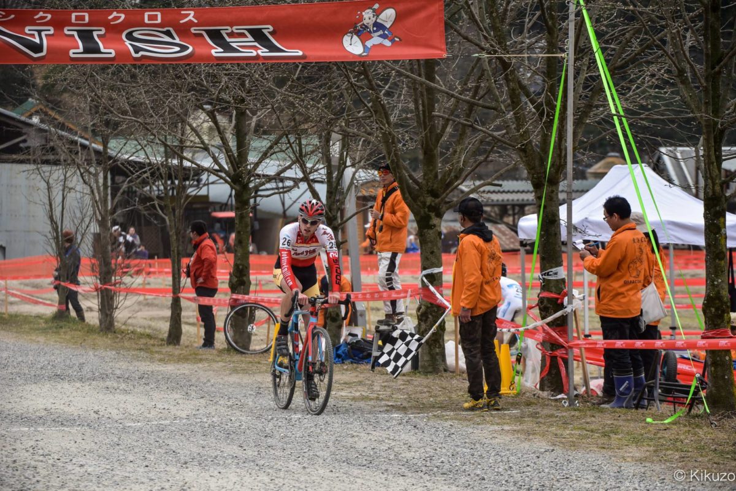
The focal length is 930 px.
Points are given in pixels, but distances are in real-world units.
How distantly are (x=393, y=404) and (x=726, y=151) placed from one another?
4.61 m

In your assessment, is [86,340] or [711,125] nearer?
[711,125]

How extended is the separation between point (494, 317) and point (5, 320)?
582 inches

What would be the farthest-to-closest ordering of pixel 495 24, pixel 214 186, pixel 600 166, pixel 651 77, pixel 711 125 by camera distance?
pixel 600 166 > pixel 214 186 > pixel 651 77 > pixel 495 24 > pixel 711 125

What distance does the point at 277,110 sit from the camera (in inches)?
573

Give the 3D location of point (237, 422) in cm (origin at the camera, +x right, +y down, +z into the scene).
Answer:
(-116, 157, 828)

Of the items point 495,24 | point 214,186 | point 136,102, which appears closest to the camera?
point 495,24

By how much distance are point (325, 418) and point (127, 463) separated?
2.45m

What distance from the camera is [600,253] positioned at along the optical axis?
9.88 metres

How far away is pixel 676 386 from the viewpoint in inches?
365

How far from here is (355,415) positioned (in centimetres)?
877

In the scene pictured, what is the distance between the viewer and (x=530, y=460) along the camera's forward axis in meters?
6.65

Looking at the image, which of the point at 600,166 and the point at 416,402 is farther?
the point at 600,166

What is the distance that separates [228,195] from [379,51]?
32.4 m

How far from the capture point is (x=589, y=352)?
500 inches

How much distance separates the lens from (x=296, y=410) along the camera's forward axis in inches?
361

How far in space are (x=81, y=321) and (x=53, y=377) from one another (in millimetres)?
9052

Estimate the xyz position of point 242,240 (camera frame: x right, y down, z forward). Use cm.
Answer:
(-210, -9, 1562)

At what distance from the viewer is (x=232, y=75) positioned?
1296 cm

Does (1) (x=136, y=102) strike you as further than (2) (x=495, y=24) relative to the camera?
Yes

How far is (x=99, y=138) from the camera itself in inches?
892

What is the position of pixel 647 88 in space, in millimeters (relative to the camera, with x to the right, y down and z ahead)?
(3613, -2022, 12023)

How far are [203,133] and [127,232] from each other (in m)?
2.99
